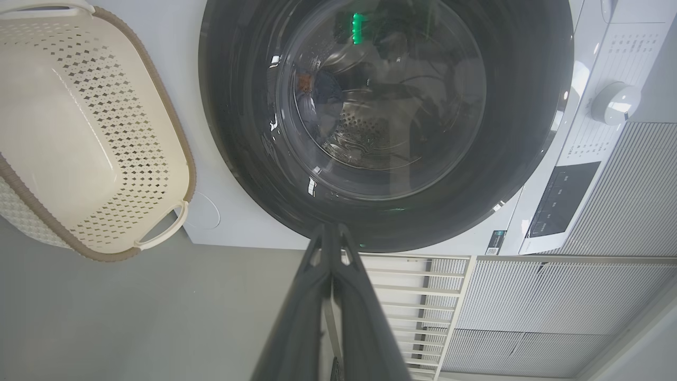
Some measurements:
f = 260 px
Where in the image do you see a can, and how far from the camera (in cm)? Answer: I can't answer that: there isn't a can in the photo.
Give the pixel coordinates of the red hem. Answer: I can't spot any red hem.
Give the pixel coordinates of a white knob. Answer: x=616, y=102
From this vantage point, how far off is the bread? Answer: I can't find the bread in this picture.
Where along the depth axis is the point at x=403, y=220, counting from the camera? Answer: about 41.9 cm
